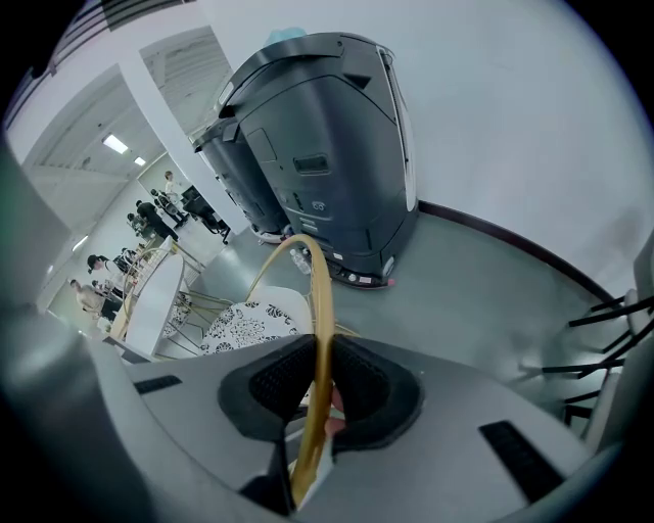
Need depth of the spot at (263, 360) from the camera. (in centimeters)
around 6.5 cm
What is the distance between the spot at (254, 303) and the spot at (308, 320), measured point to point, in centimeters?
around 18.0 cm
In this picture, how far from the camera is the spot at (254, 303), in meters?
around 0.438 m
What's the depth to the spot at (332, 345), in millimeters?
around 103 mm
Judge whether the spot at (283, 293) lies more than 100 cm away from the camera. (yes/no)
no
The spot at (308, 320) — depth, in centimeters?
around 38.5 cm
